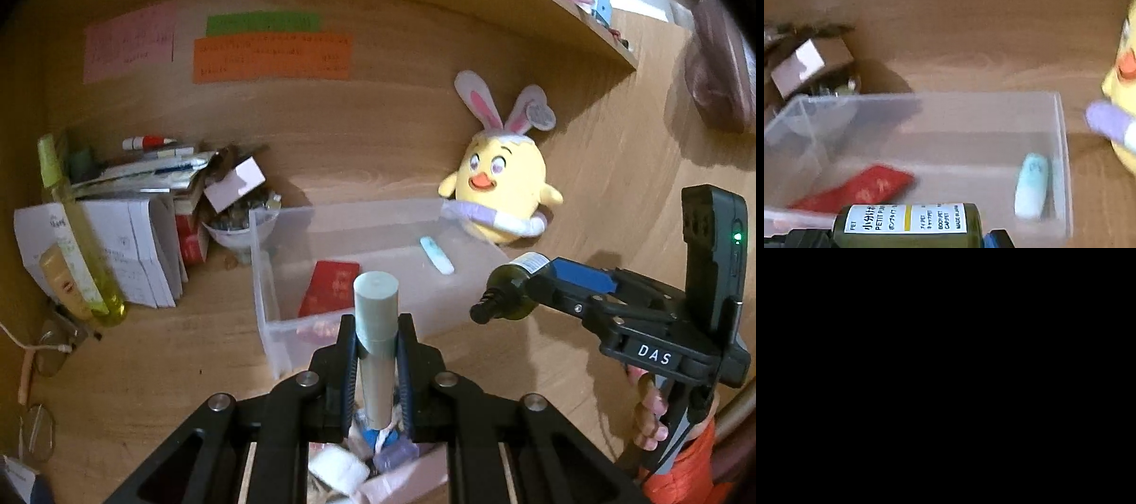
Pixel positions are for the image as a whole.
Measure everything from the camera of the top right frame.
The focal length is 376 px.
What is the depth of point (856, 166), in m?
0.389
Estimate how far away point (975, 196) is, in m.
0.316
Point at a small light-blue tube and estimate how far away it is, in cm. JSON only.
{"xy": [1032, 185], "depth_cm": 29.4}
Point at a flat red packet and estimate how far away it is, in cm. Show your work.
Pixel: (864, 191)
Edge pixels: (795, 202), (914, 176)
Size in the image = √((914 - 795)² + (202 - 176)²) = 122 px
True size ≈ 11.1 cm
Distance from the camera = focal length · true size / size in the image = 376 · 11.1 / 122 = 34.2 cm
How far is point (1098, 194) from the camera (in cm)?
28.8
